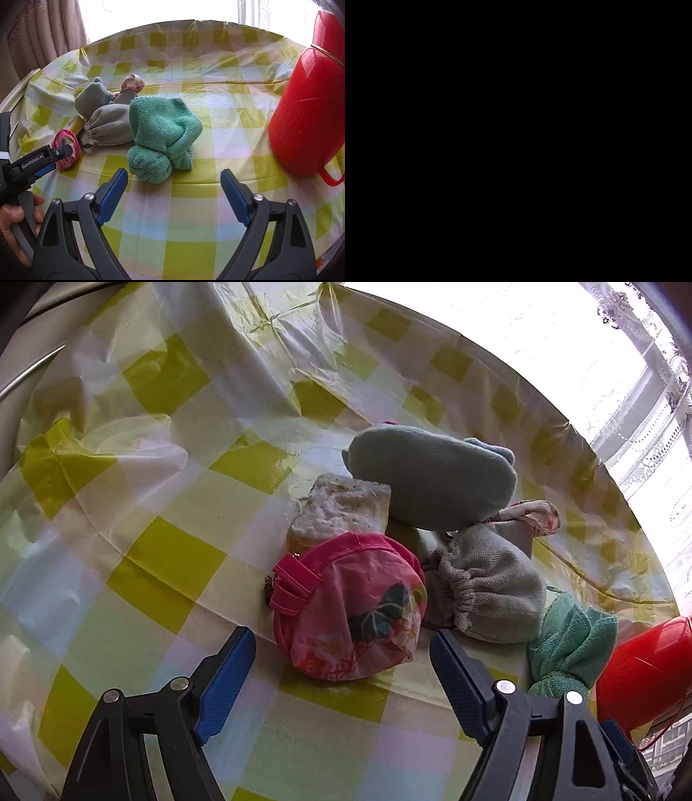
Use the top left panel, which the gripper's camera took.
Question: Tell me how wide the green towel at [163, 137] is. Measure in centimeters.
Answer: ~7.1 cm.

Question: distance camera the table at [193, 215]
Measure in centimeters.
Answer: ~13.0 cm.

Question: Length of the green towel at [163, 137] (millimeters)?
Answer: ~101 mm.

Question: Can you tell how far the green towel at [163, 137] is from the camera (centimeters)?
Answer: ~13.9 cm.

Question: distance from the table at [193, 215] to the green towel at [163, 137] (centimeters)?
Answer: ~9.6 cm.

